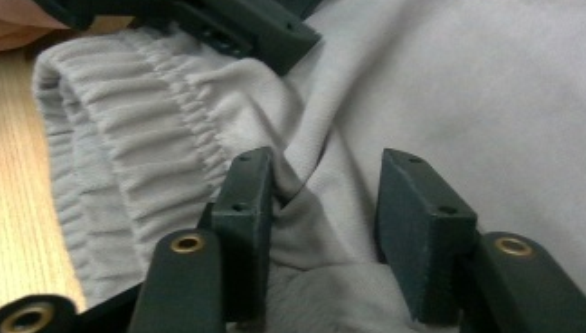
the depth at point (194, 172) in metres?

0.097

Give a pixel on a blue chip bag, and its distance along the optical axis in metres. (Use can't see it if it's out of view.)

can't see it

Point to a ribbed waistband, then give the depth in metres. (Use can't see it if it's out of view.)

(129, 156), 0.094 m

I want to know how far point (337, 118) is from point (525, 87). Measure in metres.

0.050

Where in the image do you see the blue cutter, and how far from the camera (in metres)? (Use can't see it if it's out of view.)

can't see it

